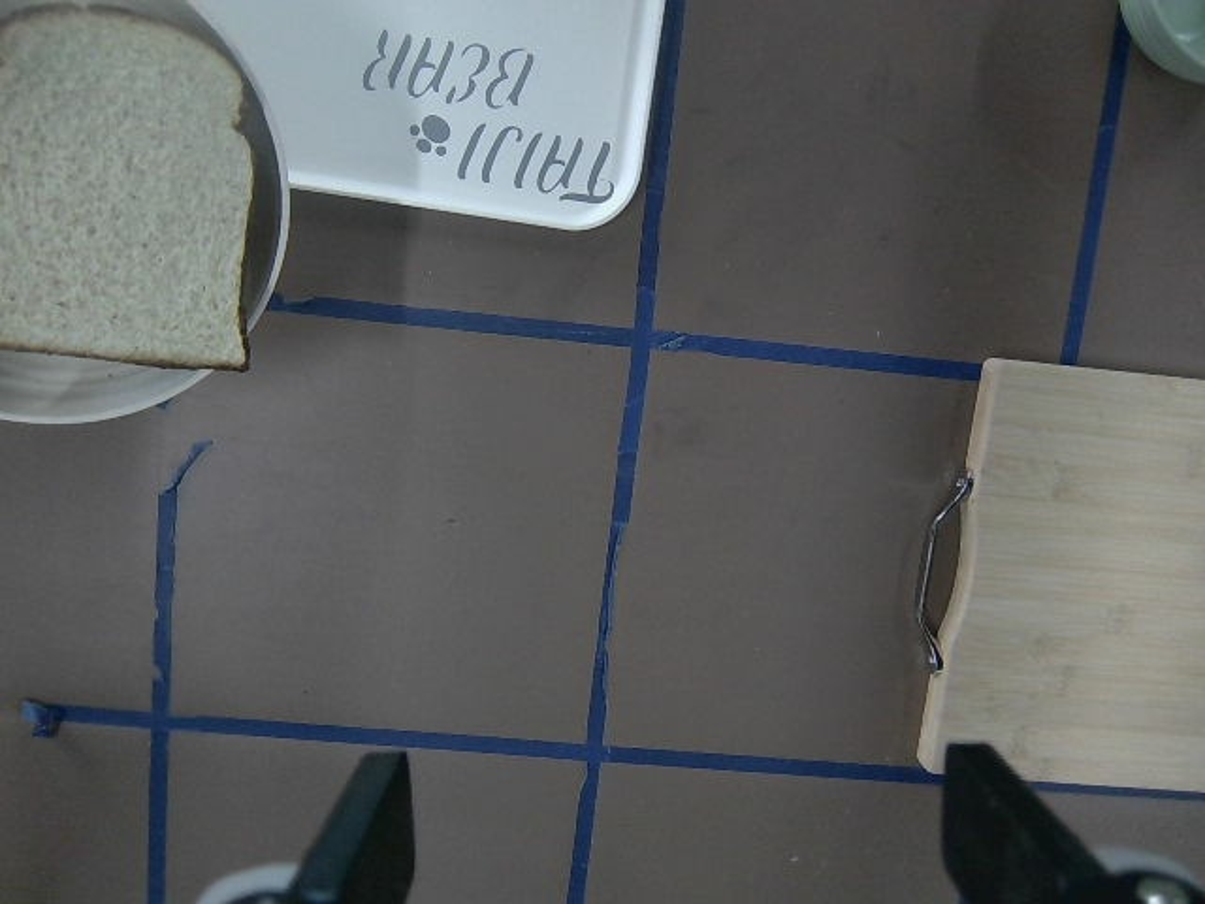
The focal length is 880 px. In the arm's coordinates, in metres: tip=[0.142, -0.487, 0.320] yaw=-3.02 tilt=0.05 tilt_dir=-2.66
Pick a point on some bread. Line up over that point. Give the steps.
Bread: pixel (123, 149)
Spot straight below the gripper: (600, 504)
Error right in the image ≈ -0.186 m
Error up in the image ≈ 0.162 m
Image right, in the arm's axes = (cos(yaw), sin(yaw)) = (cos(-3.02), sin(-3.02)) = (-0.993, -0.121)
Image up, in the arm's axes = (-sin(yaw), cos(yaw)) = (0.121, -0.993)
Move = error right × image right + error up × image up = -0.186 × (-0.993, -0.121) + 0.162 × (0.121, -0.993) = (0.204, -0.138) m
Target = tip + move = (0.142, -0.487) + (0.204, -0.138) = (0.346, -0.625) m
Distance to move = √(0.204² + (-0.138)²) = 0.246 m
Lined up to begin with (within 0.02 m)? 0.246 ≥ 0.02, so no
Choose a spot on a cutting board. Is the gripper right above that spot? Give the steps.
Cutting board: pixel (1074, 631)
Spot straight below the gripper: (600, 504)
Error right in the image ≈ 0.262 m
Error up in the image ≈ -0.076 m
Image right, in the arm's axes = (cos(yaw), sin(yaw)) = (cos(-3.02), sin(-3.02)) = (-0.993, -0.121)
Image up, in the arm's axes = (-sin(yaw), cos(yaw)) = (0.121, -0.993)
Move = error right × image right + error up × image up = 0.262 × (-0.993, -0.121) + (-0.076) × (0.121, -0.993) = (-0.269, 0.044) m
Target = tip + move = (0.142, -0.487) + (-0.269, 0.044) = (-0.127, -0.443) m
Distance to move = √((-0.269)² + 0.044²) = 0.273 m
Lined up (within 0.02 m)? 0.273 ≥ 0.02, so no
